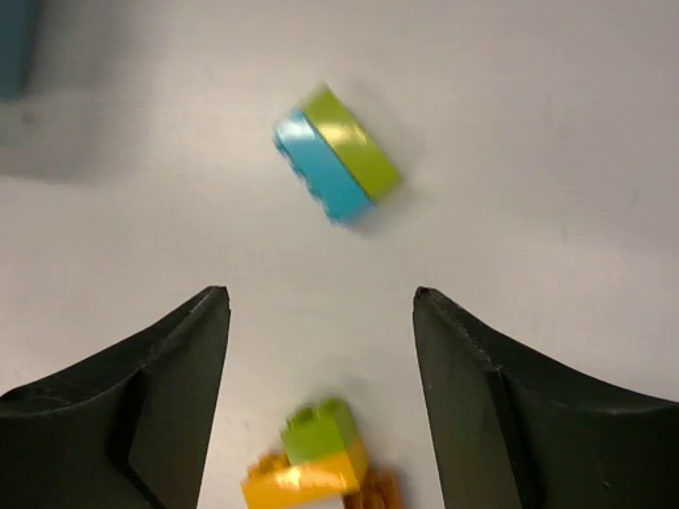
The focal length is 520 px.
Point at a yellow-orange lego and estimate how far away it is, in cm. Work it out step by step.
Position in the image: (277, 485)
Endpoints: (242, 489), (367, 461)
Apparent size = sqrt((367 - 242)^2 + (489 - 461)^2) = 128 px
Actual size: about 6.8 cm
Depth = focal length * actual size / apparent size = 520 * 6.8 / 128 = 27.6 cm
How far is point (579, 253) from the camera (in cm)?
26.8
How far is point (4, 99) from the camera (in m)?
0.363
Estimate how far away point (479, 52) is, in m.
0.287
